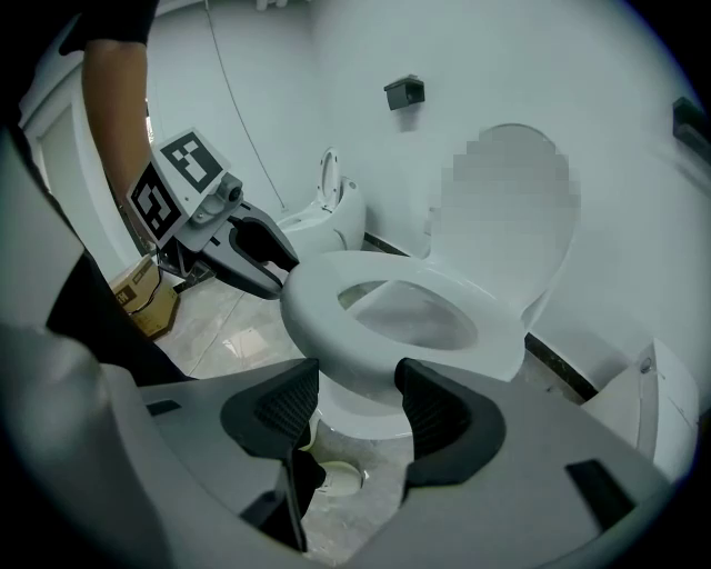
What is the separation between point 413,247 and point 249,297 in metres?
1.231

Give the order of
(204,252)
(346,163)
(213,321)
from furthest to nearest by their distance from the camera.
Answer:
(346,163) > (213,321) > (204,252)

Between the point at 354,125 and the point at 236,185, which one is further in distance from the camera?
the point at 354,125

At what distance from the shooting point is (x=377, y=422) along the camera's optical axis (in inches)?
8.84

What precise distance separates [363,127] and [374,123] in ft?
0.408

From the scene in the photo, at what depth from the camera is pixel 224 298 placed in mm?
1144

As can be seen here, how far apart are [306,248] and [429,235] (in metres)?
0.741

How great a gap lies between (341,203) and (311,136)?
0.972 meters

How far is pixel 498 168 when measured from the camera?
27.9cm

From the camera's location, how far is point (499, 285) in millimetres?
347

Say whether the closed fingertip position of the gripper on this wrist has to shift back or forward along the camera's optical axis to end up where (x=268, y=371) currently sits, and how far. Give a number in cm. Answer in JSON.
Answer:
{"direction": "back", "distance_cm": 3.7}

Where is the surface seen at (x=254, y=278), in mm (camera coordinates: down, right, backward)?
(-2, -109, -162)

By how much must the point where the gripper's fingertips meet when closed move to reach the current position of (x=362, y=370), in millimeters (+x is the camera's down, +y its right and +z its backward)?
(6, 10, 4)

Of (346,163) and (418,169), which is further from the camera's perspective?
(346,163)

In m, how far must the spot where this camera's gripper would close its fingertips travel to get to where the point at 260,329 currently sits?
1.006

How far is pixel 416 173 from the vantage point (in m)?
0.801

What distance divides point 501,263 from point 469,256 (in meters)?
0.088

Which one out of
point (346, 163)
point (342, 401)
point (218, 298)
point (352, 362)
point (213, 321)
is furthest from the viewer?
point (346, 163)

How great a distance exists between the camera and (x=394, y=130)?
0.755m

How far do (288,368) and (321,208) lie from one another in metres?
1.244

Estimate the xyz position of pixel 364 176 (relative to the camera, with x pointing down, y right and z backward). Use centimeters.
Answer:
(-79.8, 5.3, -116.9)

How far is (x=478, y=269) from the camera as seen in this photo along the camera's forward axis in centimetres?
39.0

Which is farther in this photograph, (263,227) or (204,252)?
(263,227)

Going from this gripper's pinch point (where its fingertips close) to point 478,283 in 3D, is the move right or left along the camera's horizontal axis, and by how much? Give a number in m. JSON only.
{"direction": "right", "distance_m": 0.329}

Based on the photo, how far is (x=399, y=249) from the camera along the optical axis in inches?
47.49

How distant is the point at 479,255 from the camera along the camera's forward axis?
1.245 ft

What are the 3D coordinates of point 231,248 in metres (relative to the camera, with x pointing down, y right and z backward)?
(-0.034, -0.133, -0.152)
